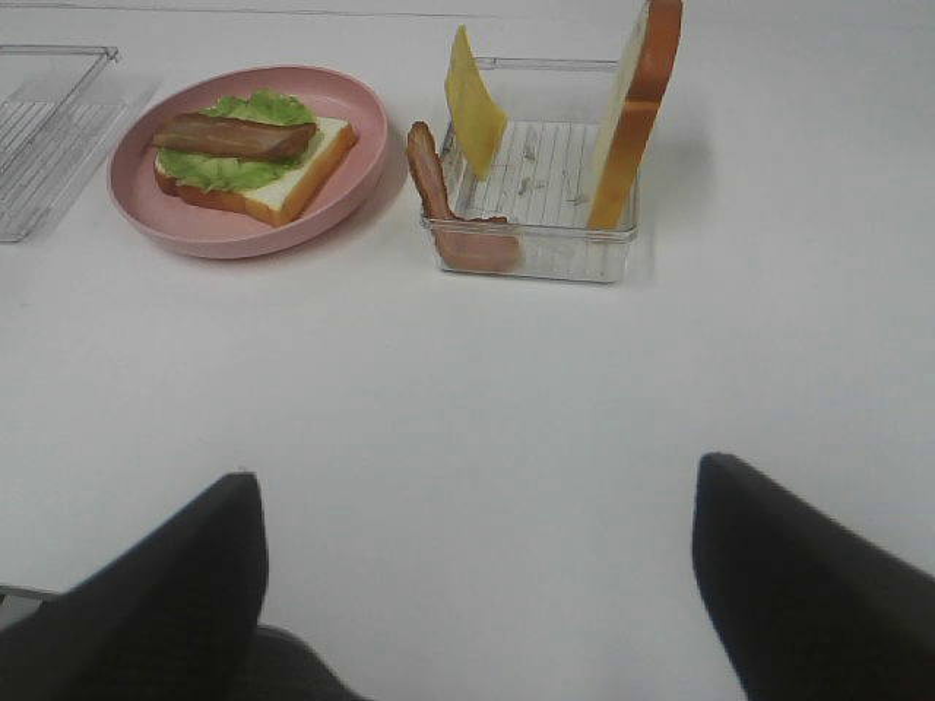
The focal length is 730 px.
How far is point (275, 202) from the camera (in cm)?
50.4
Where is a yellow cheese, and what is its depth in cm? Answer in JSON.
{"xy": [478, 120], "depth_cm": 54.3}
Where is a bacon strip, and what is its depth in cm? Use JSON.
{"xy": [193, 132], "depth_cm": 55.0}
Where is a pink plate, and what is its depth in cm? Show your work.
Pixel: (190, 230)
Edges: (111, 193), (387, 132)
Size in the image = sqrt((387 - 111)**2 + (193 - 132)**2) = 283 px
Real size ~ 19.9 cm
Depth = focal length * real size / size in the image = 730 * 19.9 / 283 = 51.3 cm
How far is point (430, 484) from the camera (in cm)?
38.4
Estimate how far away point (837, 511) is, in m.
0.360
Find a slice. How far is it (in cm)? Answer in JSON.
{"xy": [278, 203], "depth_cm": 50.3}
